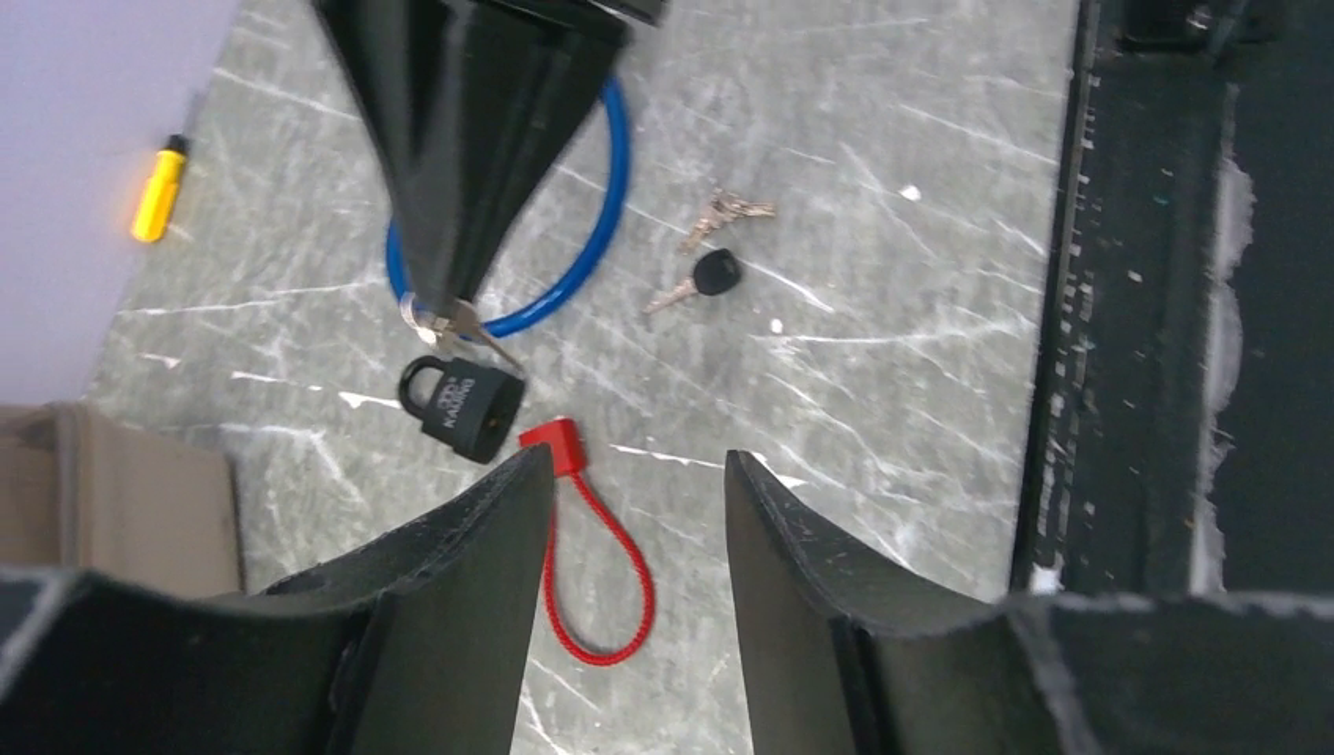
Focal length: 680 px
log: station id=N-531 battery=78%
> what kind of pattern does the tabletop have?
it has a marble look with thin white veins running across the grey.
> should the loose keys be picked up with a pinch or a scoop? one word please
pinch
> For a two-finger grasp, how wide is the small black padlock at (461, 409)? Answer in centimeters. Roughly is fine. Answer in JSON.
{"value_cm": 5}
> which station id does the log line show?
the station id is N-531.
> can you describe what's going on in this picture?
a grey marbled surface has a few locks and some keys lying on it, plus a blue cable loop and a yellow item with a dark end off to the left. dark gripper fingers reach in from the bottom, and another dark gripper-like arm comes down from the top with keys at its tip. there's a tan box at the left and a black strip along the right.
